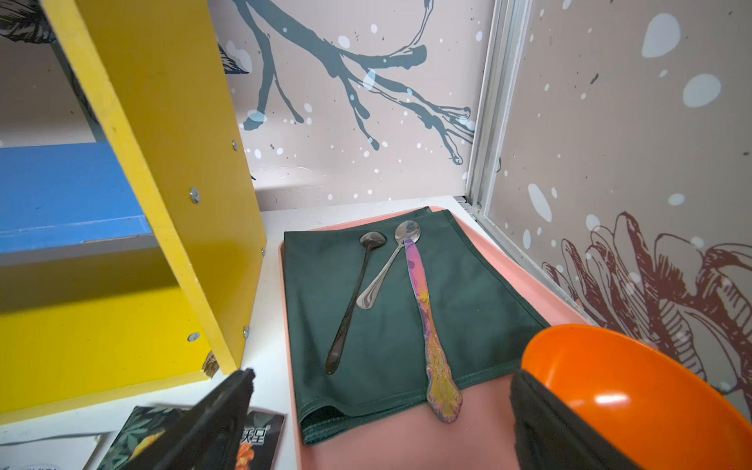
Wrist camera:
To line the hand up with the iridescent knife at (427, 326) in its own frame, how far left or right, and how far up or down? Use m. right 0.046 metres and down 0.099 metres
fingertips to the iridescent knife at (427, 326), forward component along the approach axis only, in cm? 12.5 centimetres
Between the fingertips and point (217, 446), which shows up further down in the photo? point (217, 446)
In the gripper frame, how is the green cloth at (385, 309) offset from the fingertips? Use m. right 0.007 metres, down 0.101 metres and forward 0.148 metres
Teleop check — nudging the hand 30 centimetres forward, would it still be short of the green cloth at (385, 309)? nope
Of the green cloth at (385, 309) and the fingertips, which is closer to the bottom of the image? the fingertips
